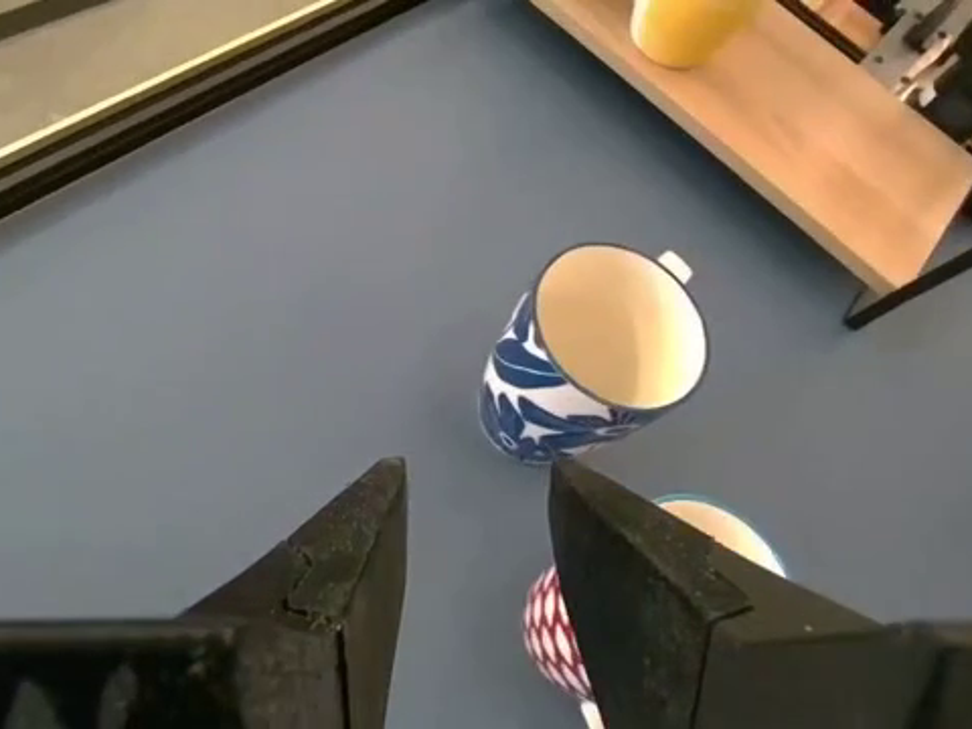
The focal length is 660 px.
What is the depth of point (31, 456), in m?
0.305
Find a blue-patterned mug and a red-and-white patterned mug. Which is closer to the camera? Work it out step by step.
Blue-patterned mug: at (598, 361), depth ≈ 32.5 cm
Red-and-white patterned mug: at (547, 630), depth ≈ 28.3 cm
Comparison: 28.3 < 32.5
Answer: red-and-white patterned mug
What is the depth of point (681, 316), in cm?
29.9
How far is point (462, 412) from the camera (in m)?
0.365
